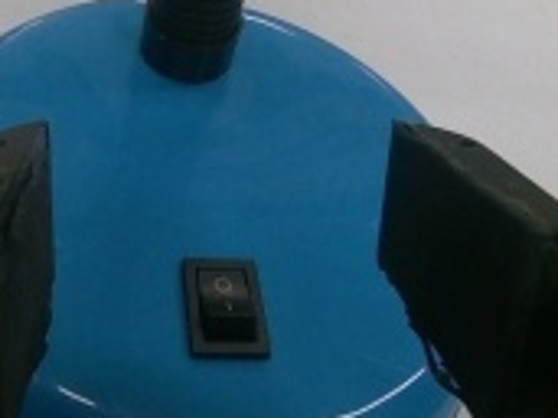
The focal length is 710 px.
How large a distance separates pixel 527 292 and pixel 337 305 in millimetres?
72

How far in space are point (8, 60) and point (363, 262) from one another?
0.095 meters

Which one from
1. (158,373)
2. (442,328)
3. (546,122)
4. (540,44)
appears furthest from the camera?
(540,44)

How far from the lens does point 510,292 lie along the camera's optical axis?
0.262 ft

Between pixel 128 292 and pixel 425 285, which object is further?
pixel 128 292

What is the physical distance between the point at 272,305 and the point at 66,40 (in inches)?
3.33

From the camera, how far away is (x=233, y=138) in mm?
166

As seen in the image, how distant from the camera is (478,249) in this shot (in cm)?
8.6

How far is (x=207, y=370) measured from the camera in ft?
0.431

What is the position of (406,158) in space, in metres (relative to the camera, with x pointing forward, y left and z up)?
(0.101, -0.017, 0.007)

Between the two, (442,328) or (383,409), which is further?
(383,409)

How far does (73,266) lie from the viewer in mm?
136

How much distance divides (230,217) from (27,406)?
0.056 metres

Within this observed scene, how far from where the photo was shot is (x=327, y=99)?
0.184m

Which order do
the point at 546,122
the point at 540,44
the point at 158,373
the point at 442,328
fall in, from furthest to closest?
the point at 540,44 → the point at 546,122 → the point at 158,373 → the point at 442,328

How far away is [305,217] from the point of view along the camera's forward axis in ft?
0.519

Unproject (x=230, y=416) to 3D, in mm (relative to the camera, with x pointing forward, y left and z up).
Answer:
(129, 9, -37)

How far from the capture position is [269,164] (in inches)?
6.46

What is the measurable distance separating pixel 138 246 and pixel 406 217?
61 millimetres

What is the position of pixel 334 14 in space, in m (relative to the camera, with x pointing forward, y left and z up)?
(0.250, -0.018, 0.068)

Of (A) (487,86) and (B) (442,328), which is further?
(A) (487,86)

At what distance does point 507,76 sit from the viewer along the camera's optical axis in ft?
0.827
